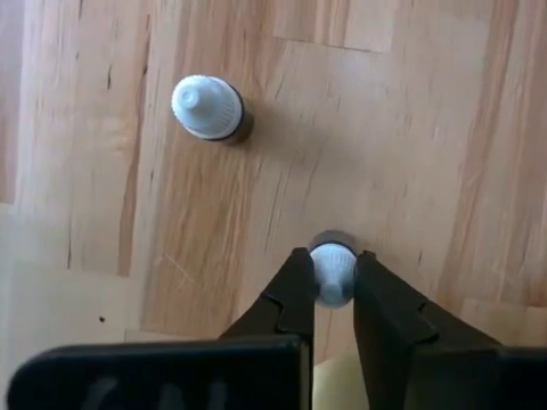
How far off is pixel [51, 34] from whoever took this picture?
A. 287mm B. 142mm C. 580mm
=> B
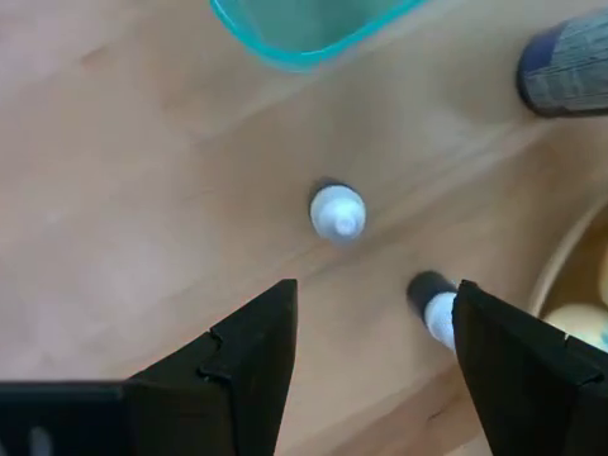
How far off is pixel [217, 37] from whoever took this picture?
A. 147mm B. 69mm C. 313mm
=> A
